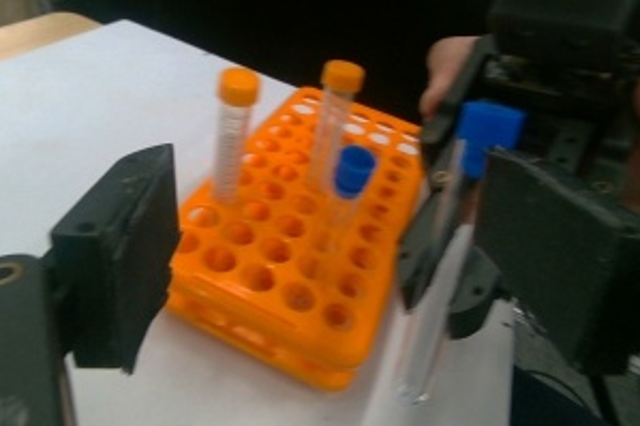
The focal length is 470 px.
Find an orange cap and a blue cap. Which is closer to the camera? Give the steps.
Orange cap: pixel (238, 88), depth ≈ 22.4 cm
Blue cap: pixel (489, 127), depth ≈ 13.1 cm
Depths: 13.1 < 22.4
Closer: blue cap
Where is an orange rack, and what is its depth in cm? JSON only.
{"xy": [281, 298], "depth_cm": 22.9}
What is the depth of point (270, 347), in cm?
23.9
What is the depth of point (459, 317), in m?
0.140
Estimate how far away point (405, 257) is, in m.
0.160
